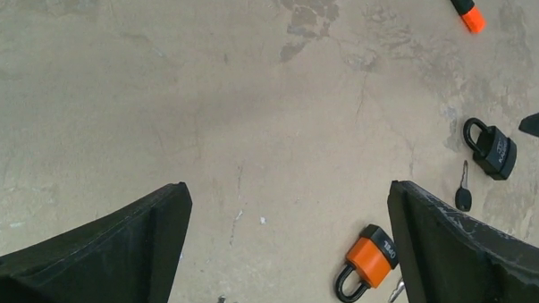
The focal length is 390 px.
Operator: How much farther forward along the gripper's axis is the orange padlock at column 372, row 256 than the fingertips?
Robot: 0.068 m.
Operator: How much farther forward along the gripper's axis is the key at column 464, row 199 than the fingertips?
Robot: 0.165 m.
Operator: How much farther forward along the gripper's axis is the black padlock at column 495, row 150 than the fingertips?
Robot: 0.218 m.
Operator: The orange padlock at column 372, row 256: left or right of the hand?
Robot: Right.
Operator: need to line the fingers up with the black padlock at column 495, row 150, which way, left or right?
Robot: Right.
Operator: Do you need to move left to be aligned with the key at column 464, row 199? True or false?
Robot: False.
